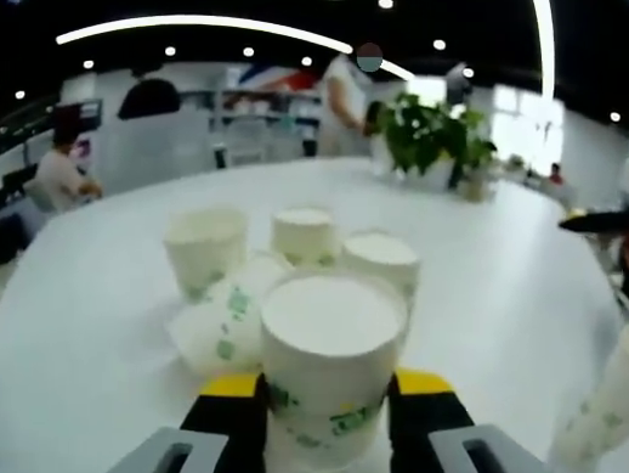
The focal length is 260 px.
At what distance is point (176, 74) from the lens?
141.39 inches

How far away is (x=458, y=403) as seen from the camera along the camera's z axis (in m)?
0.064

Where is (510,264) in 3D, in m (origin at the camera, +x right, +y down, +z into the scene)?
(0.306, 0.035, 0.318)

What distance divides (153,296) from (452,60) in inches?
216.76

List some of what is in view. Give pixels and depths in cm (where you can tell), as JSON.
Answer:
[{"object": "paper cup", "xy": [333, 354], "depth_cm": 7.2}, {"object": "tipped cup", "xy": [221, 319], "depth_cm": 13.2}, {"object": "lone cup", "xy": [617, 395]}, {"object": "white table", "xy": [73, 341]}]

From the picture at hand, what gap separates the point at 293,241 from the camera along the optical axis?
19.1 centimetres

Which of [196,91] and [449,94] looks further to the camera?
[196,91]

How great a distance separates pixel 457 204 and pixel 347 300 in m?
0.641

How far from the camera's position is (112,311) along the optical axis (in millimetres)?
197

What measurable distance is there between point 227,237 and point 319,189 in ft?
1.628

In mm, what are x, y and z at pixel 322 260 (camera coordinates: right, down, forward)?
(6, 19, 203)

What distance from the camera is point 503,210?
0.625 metres

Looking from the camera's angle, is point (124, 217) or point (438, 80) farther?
point (438, 80)

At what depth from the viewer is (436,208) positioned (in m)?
0.558

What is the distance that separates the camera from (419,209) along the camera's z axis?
0.531 metres

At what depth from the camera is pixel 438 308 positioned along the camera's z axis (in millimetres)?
228

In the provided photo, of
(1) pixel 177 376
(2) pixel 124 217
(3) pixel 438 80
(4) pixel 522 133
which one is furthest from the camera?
(3) pixel 438 80

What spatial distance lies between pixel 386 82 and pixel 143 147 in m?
5.844
